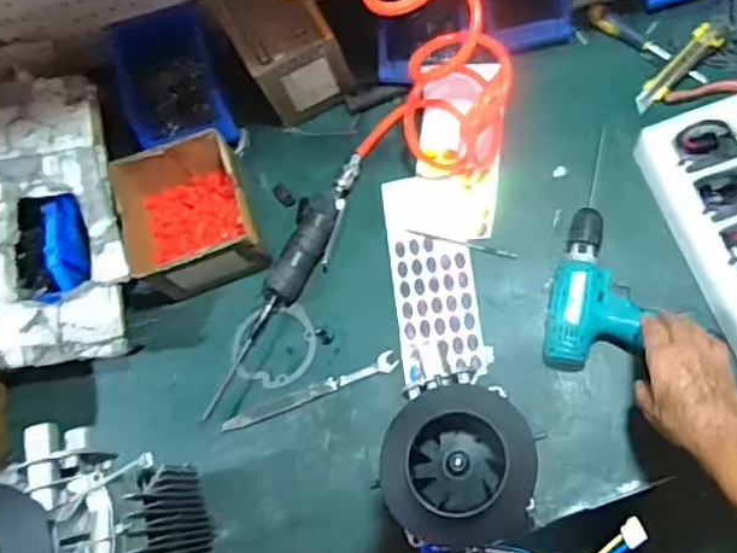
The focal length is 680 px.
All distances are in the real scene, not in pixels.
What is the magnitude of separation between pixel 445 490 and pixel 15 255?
628mm

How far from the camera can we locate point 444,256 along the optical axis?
849 mm

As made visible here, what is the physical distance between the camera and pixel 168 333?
2.945 feet

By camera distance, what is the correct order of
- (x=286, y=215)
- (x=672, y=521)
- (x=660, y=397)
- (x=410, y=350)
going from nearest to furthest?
(x=660, y=397), (x=410, y=350), (x=286, y=215), (x=672, y=521)

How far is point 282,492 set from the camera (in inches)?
31.32

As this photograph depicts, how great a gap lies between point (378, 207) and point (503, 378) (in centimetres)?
27.2

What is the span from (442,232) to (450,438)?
41.4 cm

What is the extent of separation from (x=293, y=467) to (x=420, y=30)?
60.1 cm

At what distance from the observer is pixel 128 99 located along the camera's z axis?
93.8 cm

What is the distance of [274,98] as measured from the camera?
0.871 metres

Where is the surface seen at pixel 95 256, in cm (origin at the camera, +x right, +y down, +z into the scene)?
(-30.0, -2.4, 84.4)

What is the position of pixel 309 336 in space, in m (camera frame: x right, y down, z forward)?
(-0.065, 0.072, 0.855)

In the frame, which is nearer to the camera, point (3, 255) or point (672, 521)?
point (3, 255)

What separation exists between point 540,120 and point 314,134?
33.1 centimetres

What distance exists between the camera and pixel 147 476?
2.335 feet

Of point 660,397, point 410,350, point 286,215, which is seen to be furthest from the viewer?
point 286,215

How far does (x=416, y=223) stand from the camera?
0.867 m

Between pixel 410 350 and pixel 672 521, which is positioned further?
pixel 672 521

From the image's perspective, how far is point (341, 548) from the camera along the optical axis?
76.7 centimetres

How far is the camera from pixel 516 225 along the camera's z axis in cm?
84.6

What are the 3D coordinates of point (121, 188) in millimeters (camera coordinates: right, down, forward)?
(-278, -103, 854)

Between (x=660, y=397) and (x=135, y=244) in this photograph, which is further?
(x=135, y=244)

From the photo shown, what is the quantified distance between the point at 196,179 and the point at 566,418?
0.556 m
